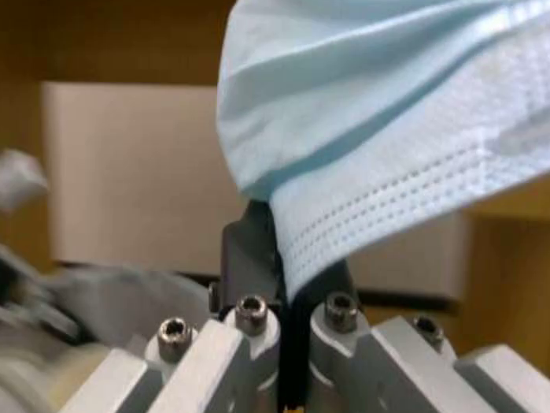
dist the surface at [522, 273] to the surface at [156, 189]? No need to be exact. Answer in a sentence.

The straight-line distance between the surface at [522, 273] and the surface at [156, 189] is 105 cm.

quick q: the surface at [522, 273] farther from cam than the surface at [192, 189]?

No

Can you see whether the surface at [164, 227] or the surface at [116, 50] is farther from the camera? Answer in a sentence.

Of the surface at [164, 227] and the surface at [116, 50], the one farther from the camera is the surface at [164, 227].

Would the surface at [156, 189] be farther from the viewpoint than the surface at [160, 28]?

Yes

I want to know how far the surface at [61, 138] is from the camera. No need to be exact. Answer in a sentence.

The estimated depth of the surface at [61, 138] from the camera is 127 cm.

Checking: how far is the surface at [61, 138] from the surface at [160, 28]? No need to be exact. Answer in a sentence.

A straight line from the surface at [61, 138] to the surface at [160, 28] would be 55 cm long.

